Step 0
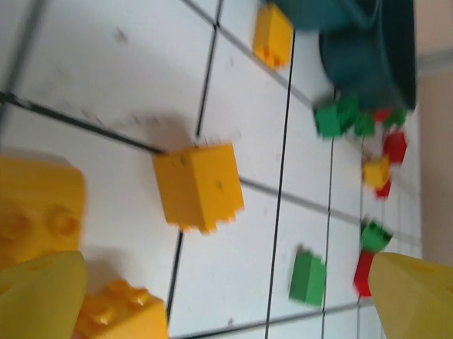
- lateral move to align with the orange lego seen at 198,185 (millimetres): left: 14
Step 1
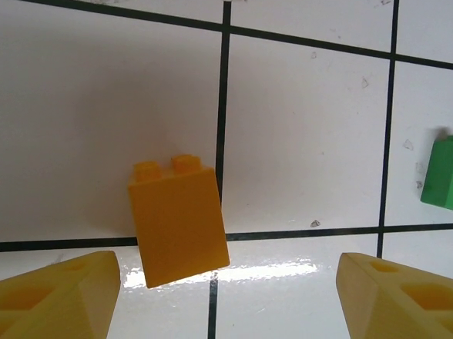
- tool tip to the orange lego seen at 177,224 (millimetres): 25
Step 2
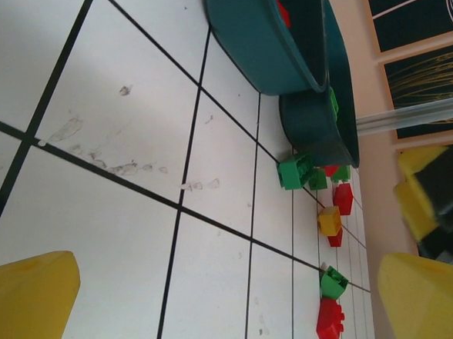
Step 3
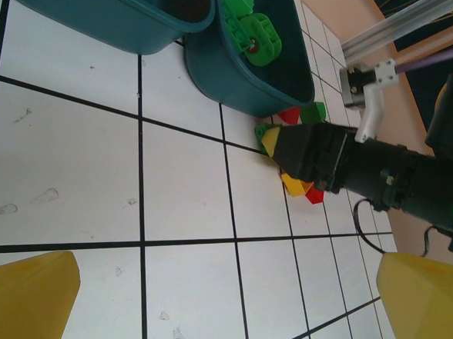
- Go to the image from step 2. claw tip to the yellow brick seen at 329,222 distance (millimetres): 382
